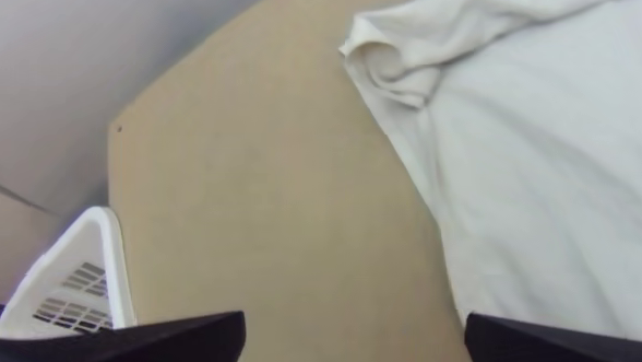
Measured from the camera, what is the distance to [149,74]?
0.531 m

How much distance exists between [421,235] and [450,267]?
1.00 inches

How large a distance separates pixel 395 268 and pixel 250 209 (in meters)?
0.117

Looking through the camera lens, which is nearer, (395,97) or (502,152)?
(502,152)

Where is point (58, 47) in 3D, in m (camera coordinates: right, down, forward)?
(-0.383, -0.205, 0.427)

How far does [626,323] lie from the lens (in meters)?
0.140

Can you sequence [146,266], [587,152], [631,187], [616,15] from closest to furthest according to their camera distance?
1. [631,187]
2. [587,152]
3. [616,15]
4. [146,266]

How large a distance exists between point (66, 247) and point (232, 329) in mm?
391

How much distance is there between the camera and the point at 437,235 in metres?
0.207

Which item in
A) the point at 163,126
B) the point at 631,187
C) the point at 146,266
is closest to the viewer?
the point at 631,187

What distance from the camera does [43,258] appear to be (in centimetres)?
38.1

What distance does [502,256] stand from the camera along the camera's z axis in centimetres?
18.6

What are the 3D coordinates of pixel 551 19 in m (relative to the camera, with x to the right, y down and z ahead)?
(0.168, -0.128, 0.226)

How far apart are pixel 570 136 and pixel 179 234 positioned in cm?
29.8

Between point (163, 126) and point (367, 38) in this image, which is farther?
point (163, 126)

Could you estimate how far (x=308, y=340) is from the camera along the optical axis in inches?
8.45

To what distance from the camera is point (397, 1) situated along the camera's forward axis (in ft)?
0.981

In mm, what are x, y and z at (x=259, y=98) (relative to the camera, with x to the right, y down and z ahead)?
(-53, -71, 316)

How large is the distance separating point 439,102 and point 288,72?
13.5 cm

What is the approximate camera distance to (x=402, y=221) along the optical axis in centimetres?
22.0

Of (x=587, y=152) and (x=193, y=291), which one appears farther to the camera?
(x=193, y=291)

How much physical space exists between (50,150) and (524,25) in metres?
0.710

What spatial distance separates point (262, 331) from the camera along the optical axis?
0.230m
